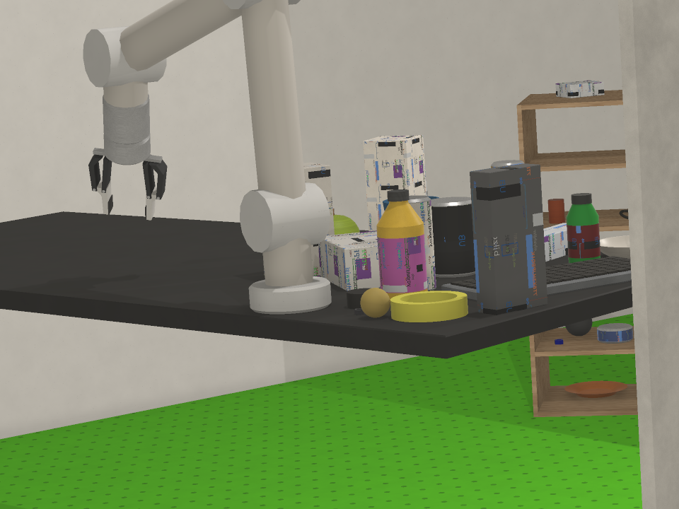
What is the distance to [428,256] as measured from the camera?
10.420 feet

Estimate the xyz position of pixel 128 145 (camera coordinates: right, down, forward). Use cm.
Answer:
(-31.6, -16.2, 339.1)

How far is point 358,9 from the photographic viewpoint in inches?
236.73

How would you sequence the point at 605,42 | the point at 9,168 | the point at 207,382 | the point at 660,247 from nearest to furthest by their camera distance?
1. the point at 660,247
2. the point at 9,168
3. the point at 207,382
4. the point at 605,42

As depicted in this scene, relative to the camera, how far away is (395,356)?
6.177 m

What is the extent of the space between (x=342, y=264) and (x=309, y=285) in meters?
0.162

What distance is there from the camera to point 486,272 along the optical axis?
2.976 metres

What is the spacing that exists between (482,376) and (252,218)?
9.363 feet

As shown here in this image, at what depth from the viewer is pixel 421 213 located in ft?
10.380

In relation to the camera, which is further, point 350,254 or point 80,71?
point 80,71

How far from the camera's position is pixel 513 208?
297.7 cm

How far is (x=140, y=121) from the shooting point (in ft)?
11.065

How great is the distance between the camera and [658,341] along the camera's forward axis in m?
2.635

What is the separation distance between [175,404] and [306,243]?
2.741m

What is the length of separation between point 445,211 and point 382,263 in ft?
0.693

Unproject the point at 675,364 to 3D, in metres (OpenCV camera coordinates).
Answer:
(0.395, 0.129, 2.662)

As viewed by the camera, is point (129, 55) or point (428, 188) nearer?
point (129, 55)
